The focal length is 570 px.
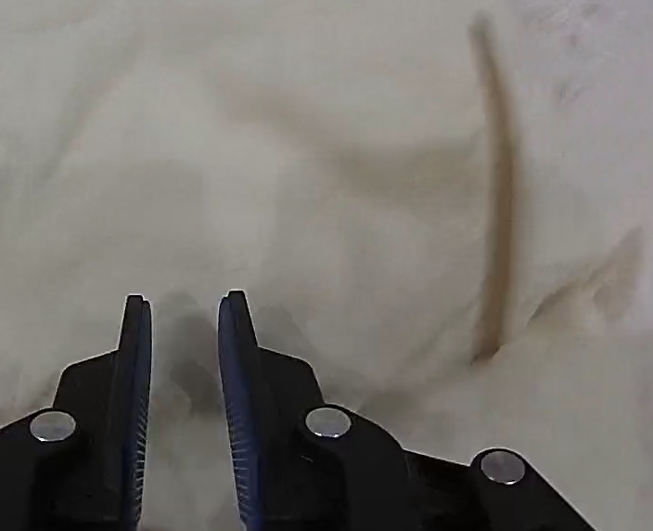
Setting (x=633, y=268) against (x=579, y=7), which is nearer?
(x=633, y=268)

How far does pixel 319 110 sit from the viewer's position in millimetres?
203

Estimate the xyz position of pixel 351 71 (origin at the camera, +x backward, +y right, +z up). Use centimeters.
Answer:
(-21.4, 1.1, 7.3)

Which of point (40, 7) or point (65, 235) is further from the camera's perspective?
point (40, 7)

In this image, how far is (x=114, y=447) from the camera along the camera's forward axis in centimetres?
7.9

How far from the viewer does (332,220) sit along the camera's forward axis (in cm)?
18.7

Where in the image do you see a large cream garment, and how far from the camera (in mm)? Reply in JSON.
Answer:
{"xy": [81, 143], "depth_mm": 184}

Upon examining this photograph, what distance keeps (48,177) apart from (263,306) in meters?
0.09

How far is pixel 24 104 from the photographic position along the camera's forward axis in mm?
188

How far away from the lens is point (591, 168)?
231 millimetres

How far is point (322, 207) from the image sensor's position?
0.19m

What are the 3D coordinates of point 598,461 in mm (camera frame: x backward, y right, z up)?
(-181, 100, -71)

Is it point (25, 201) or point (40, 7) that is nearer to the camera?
point (25, 201)

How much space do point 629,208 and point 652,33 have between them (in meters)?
0.13

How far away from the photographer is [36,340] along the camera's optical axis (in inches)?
6.14

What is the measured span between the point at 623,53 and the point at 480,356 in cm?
19.2

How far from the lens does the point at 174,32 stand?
209mm
